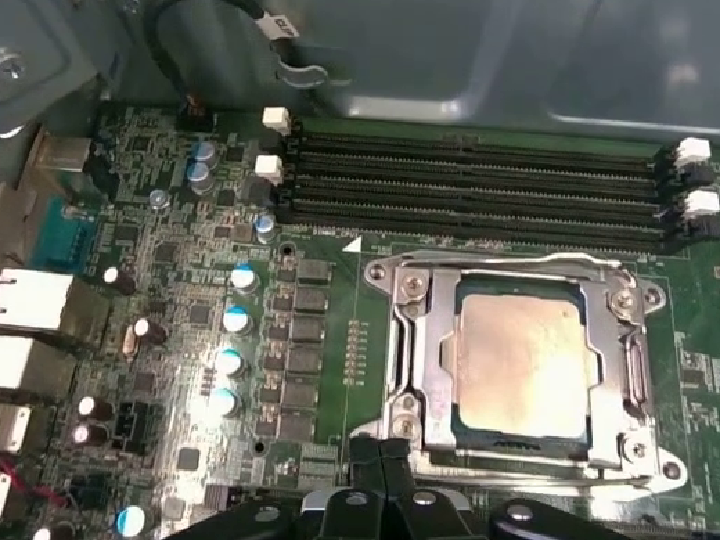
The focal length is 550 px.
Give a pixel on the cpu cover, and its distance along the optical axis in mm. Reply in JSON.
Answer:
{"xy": [420, 345], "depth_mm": 177}

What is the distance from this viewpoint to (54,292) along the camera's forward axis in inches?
6.18

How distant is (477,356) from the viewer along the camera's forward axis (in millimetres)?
175

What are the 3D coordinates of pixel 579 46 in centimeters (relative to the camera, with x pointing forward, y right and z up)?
(17.1, 6.9, 7.0)

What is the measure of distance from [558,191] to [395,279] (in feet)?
0.23

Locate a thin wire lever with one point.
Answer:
[522, 261]

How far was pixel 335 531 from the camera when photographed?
0.10 meters

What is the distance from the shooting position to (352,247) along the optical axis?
19.4 cm

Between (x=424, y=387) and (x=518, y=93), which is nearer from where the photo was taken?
(x=424, y=387)

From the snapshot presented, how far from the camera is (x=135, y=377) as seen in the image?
0.583ft

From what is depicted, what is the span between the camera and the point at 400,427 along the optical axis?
0.17m

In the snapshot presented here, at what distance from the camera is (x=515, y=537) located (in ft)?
0.34

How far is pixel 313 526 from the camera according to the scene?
0.11 metres

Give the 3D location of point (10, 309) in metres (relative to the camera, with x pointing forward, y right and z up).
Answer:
(0.155, -0.101, -0.011)

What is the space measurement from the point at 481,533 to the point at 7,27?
158 millimetres

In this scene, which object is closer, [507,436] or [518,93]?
[507,436]

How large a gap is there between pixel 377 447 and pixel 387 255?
0.07 metres

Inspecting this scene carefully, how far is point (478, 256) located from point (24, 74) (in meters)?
0.15

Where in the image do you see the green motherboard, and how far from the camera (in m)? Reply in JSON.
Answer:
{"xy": [321, 331], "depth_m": 0.182}

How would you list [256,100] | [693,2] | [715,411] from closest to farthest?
[693,2]
[715,411]
[256,100]
